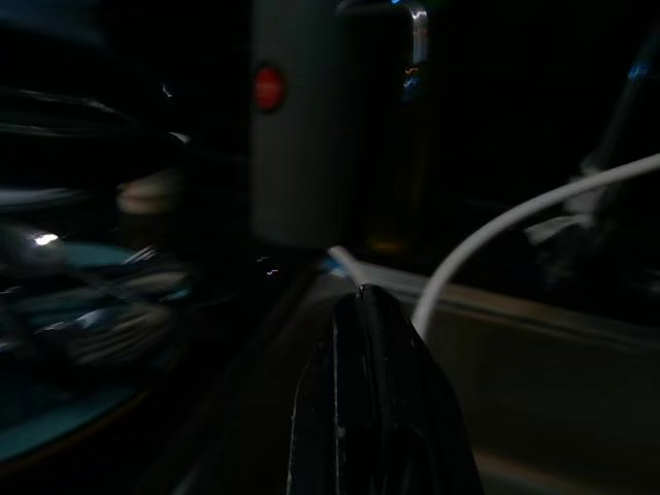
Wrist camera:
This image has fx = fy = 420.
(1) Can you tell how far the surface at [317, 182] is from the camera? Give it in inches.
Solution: 16.7 in
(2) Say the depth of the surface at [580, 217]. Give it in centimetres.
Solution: 41.1 cm
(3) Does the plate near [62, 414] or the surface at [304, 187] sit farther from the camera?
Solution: The surface at [304, 187]
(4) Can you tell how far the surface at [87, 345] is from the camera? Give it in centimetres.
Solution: 22.0 cm
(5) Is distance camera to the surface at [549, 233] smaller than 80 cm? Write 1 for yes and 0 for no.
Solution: 1
